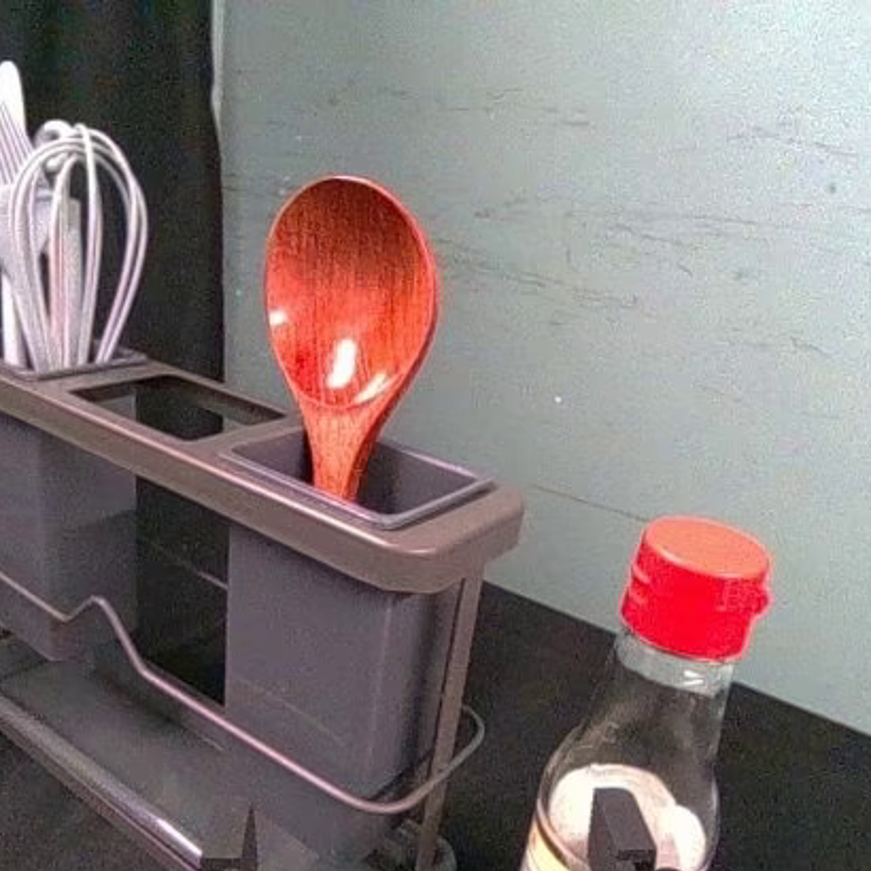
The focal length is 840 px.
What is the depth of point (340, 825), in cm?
24.7
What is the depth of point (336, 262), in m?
0.251
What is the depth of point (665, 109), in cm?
65.7
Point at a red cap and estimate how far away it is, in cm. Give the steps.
Location: (695, 595)
Edge pixels: (632, 571), (766, 605)
Apparent size = √((766 - 632)² + (605 - 571)²) = 138 px
True size ≈ 3.0 cm
Depth = focal length · true size / apparent size = 840 · 3.0 / 138 = 18.3 cm
